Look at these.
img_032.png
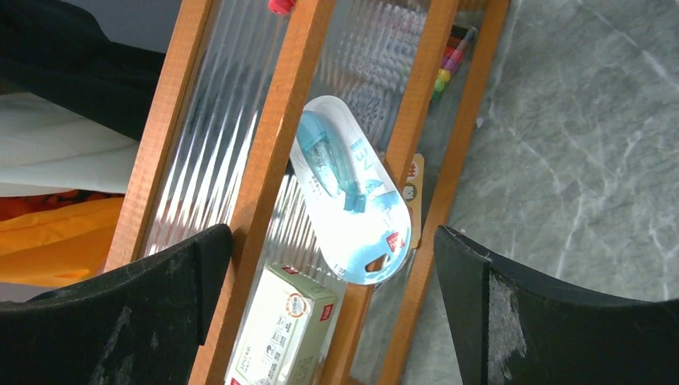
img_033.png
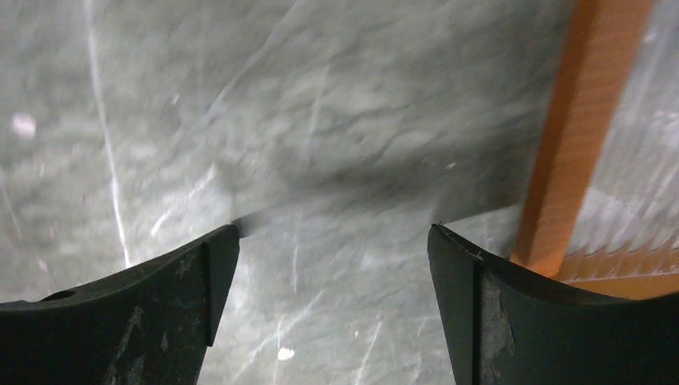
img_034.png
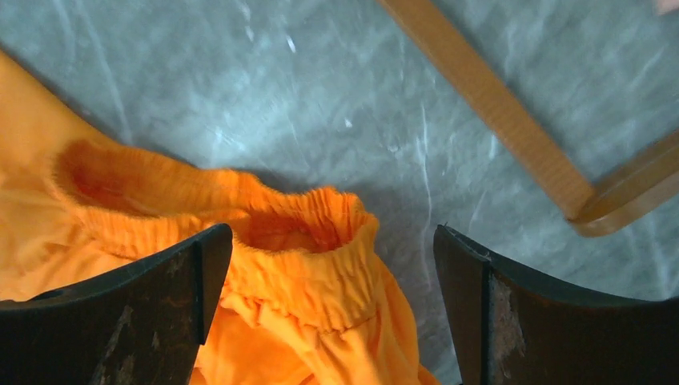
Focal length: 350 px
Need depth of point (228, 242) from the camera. About 14.4 cm
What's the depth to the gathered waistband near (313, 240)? About 24.1 cm
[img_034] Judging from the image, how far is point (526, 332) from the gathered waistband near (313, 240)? About 18.0 cm
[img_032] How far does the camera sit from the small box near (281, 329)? About 25.5 cm
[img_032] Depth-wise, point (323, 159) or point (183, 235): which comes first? Point (183, 235)
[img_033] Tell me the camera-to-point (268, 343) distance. About 19.2 cm
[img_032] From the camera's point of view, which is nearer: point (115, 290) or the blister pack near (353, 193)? Point (115, 290)
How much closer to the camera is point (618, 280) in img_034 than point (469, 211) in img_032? 15.7 cm
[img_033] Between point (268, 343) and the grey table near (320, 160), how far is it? About 11.5 cm
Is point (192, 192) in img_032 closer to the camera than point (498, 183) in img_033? Nope
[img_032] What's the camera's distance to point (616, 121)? About 32.6 cm
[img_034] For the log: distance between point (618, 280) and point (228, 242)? About 24.4 cm
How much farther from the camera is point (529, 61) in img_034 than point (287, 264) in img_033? 4.2 cm
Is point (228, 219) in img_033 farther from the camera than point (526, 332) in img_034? Yep
